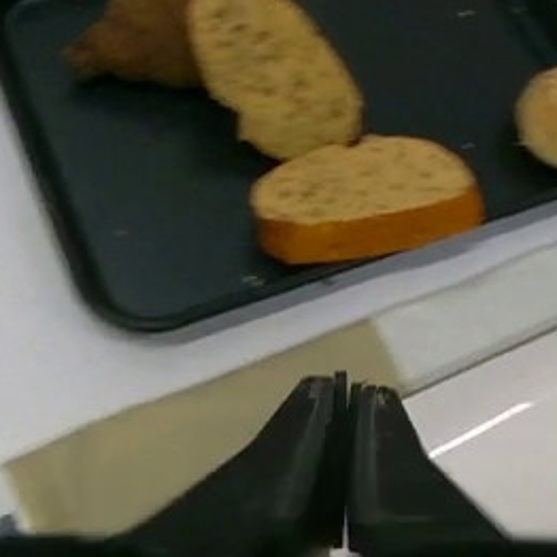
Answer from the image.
the bread seen at (387, 194) depth estimate - 410 mm
the bread seen at (387, 194) real-world length - 112 mm
